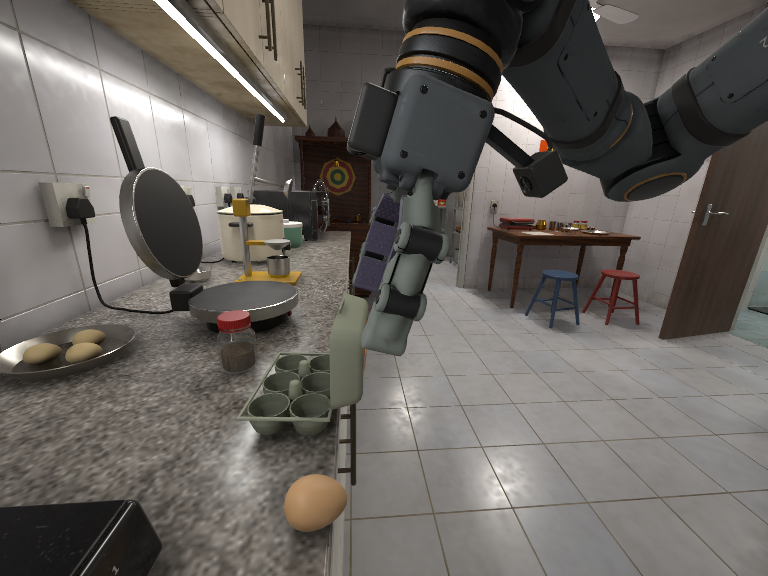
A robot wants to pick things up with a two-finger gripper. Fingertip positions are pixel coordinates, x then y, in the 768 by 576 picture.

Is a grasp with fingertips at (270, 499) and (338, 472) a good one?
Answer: No

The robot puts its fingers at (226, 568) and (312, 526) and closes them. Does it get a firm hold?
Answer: No

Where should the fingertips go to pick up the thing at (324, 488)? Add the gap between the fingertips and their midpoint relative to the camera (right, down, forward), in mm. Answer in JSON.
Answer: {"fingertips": [[289, 484], [346, 547]], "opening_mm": 82, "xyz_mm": [-60, 198, 283]}

